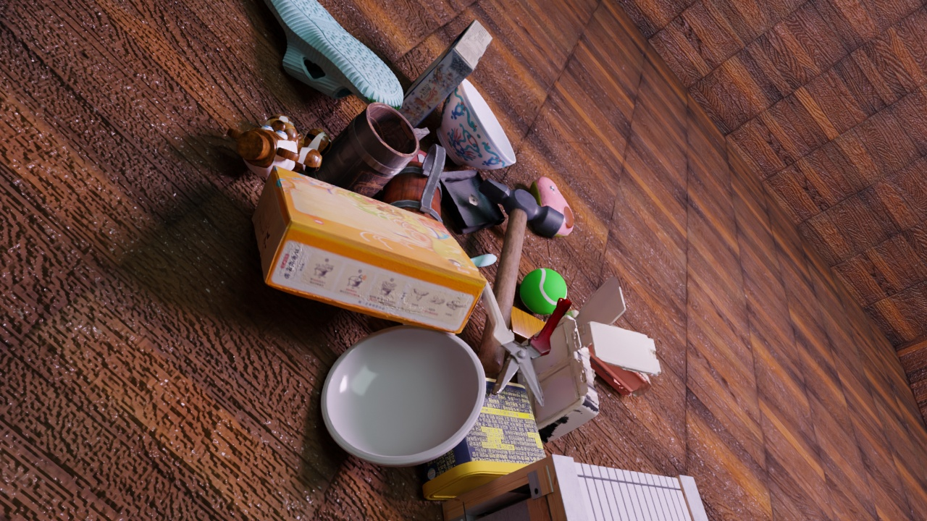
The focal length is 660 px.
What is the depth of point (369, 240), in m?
0.60
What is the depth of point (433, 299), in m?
0.74
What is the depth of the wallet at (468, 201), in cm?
95.0
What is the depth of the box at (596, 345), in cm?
77.6
